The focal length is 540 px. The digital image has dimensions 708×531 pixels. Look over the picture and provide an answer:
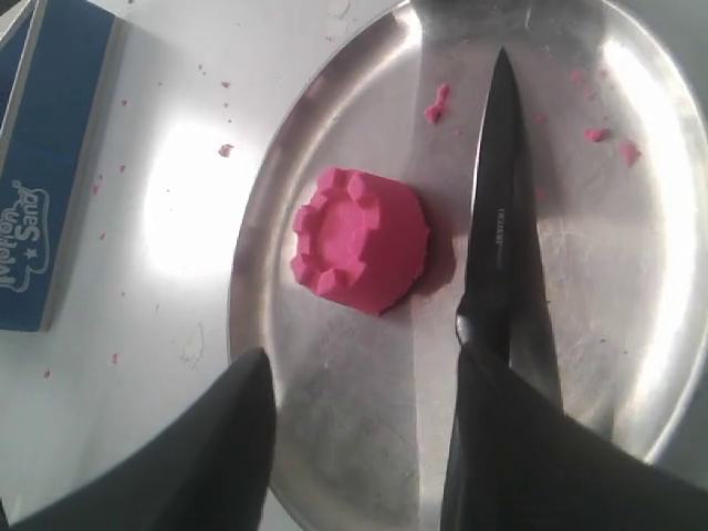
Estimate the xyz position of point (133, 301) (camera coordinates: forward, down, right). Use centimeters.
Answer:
(48.6, 5.2, -19.4)

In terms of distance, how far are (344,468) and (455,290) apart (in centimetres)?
10.1

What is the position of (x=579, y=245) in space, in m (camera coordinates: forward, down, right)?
(0.208, 0.001, 0.086)

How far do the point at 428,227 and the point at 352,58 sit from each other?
125 mm

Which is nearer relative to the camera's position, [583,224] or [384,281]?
[583,224]

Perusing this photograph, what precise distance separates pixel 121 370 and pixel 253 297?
20.6 cm

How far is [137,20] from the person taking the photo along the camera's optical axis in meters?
0.661

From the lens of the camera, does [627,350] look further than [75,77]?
No

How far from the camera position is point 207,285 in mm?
400

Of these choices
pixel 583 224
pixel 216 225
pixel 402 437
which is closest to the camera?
pixel 583 224

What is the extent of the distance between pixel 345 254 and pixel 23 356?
1.961 feet

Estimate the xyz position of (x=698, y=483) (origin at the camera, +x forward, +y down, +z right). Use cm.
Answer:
(16.6, 7.3, 10.4)

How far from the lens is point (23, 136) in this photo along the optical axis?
630 mm

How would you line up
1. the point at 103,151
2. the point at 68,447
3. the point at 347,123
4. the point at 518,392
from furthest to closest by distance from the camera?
the point at 103,151 > the point at 68,447 > the point at 347,123 > the point at 518,392

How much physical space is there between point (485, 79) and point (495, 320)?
0.120 meters

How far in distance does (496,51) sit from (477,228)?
0.091 meters

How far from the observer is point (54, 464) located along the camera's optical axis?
0.530 m

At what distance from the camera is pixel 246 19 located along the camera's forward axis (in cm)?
45.9

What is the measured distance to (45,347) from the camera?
62.7 centimetres

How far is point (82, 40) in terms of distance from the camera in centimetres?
67.9

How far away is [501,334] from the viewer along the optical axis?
0.679ft

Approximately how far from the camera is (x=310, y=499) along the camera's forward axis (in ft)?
0.850

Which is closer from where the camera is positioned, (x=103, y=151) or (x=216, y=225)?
(x=216, y=225)
